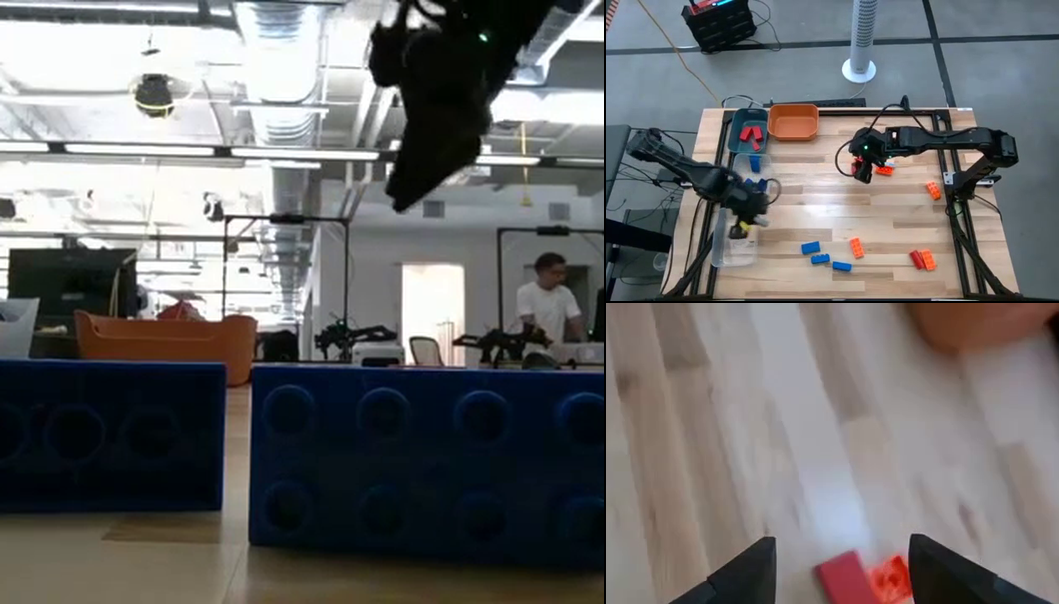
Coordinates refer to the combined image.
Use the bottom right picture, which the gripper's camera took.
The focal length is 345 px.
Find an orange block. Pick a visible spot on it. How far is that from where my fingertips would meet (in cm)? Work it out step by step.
Where the fingertips would meet: pixel (839, 554), depth ≈ 10.9 cm
Orange block: pixel (893, 579), depth ≈ 25.0 cm
Forward = object depth − fingertip depth = 25.0 − 10.9 = 14.1 cm
Right of the fingertips ≈ 5.3 cm
Down from the fingertips ≈ 4.2 cm
Distance = √(forward² + right² + down²) = √(14.1² + 5.3² + 4.2²) = 15.6 cm
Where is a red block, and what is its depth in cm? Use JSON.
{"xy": [851, 598], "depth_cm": 23.7}
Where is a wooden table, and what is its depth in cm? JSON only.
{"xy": [620, 461], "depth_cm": 28.2}
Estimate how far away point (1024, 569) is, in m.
0.275
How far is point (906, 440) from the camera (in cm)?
29.6
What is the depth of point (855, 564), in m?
0.242
